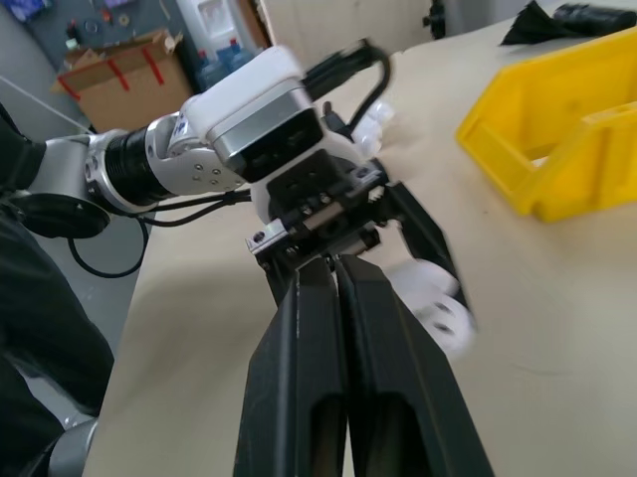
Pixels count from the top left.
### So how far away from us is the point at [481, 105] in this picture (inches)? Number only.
11.9

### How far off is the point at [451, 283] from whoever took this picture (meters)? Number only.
0.151

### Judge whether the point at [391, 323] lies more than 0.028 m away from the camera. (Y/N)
Y

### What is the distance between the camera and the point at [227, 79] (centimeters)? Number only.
14.9

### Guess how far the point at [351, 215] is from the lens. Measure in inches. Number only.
7.0

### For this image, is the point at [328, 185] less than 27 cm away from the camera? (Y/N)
Y

